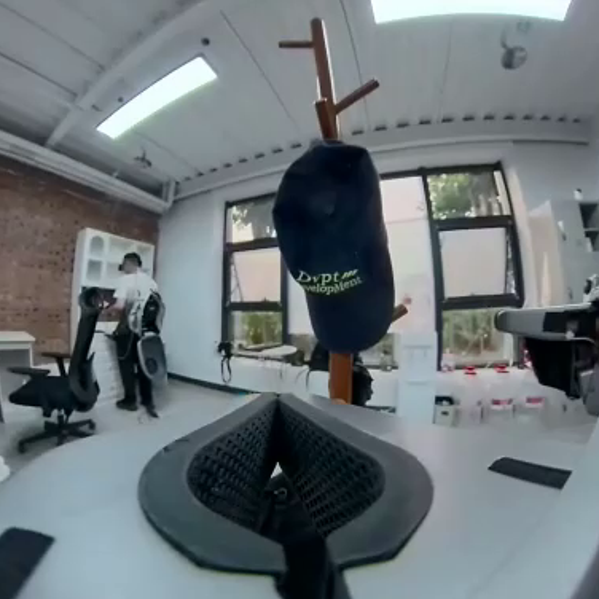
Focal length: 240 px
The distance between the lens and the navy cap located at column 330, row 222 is 286 mm.
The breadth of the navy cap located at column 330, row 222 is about 128 mm.
